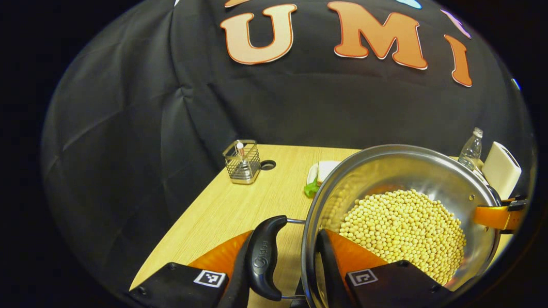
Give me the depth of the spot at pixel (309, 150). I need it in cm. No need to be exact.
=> 60 cm
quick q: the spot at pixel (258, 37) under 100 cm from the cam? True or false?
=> true
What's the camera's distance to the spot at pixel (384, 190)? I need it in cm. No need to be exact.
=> 20 cm
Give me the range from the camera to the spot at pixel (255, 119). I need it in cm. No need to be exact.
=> 66 cm
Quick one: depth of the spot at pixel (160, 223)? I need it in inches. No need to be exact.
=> 20 in
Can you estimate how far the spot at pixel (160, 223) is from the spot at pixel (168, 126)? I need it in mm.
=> 455 mm
